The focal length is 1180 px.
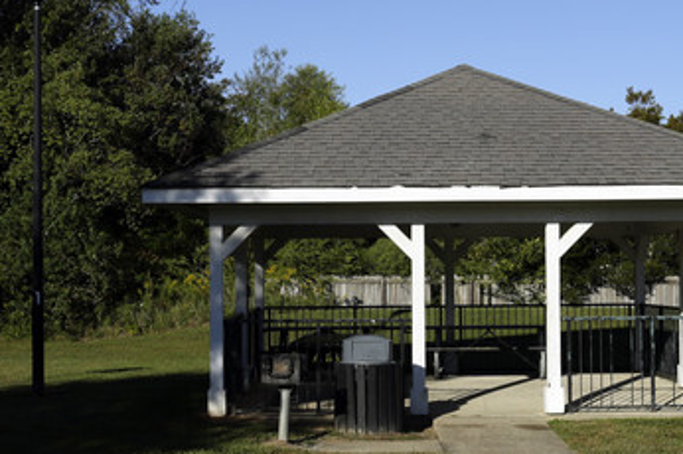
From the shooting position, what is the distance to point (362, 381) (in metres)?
13.9

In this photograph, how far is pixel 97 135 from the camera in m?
33.9

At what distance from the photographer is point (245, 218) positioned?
15721 millimetres

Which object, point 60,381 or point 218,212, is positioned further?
point 60,381

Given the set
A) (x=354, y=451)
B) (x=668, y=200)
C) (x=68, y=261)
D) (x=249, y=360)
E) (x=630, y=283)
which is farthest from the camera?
(x=630, y=283)

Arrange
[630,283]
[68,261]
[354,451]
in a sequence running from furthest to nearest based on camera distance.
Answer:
[630,283] > [68,261] > [354,451]

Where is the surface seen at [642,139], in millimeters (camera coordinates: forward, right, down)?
(16342, 4207, -1225)

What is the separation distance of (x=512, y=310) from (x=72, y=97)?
15.0m

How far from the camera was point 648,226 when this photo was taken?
18.3 metres

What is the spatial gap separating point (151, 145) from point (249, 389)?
2460 cm

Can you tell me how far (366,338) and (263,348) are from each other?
23.5 ft

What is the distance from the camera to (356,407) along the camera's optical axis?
45.7ft

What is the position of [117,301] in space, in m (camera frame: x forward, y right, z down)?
(34.24, -6.38, 2.10)

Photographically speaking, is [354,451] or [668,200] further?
[668,200]

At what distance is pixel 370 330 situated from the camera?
19.8m

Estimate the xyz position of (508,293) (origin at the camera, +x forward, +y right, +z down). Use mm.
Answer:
(38340, 5417, 2147)

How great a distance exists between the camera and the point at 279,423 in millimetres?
14348

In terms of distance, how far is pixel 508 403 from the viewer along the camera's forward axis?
54.0ft

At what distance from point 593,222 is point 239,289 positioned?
6732 mm

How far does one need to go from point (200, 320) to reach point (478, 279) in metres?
9.82

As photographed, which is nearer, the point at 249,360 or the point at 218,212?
the point at 218,212

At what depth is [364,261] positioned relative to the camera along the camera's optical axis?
4150 centimetres

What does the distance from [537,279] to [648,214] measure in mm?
22867
